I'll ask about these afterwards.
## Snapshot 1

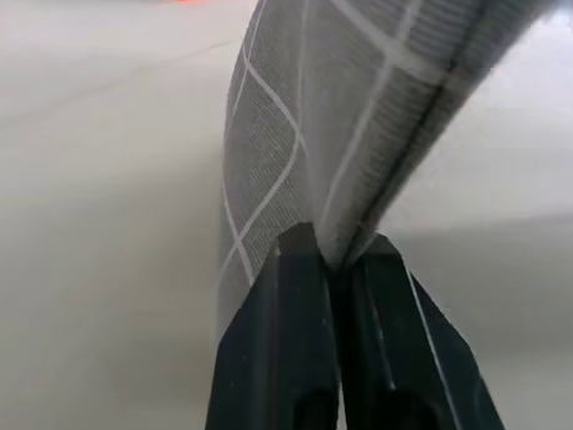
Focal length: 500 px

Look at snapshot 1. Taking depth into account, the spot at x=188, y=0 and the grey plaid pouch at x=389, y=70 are 51.4cm apart.
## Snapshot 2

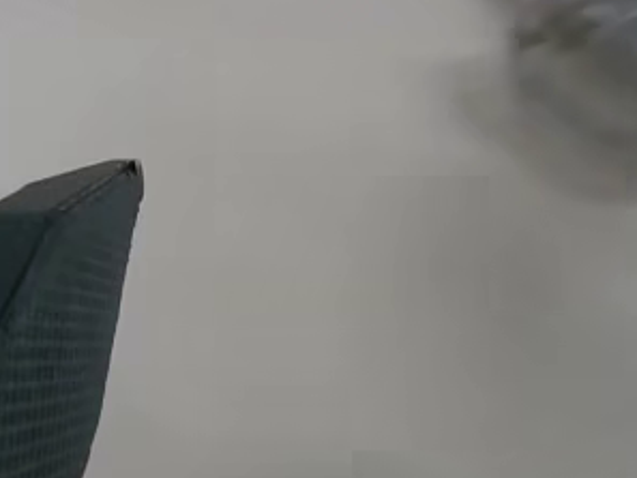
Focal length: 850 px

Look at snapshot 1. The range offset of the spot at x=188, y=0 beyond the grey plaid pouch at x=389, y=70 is 45.5cm.
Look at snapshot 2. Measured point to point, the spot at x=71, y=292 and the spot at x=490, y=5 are 16.0cm apart.
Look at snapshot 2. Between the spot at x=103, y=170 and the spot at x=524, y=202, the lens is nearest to the spot at x=103, y=170.
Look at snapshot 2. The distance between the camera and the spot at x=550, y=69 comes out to 18.7cm.
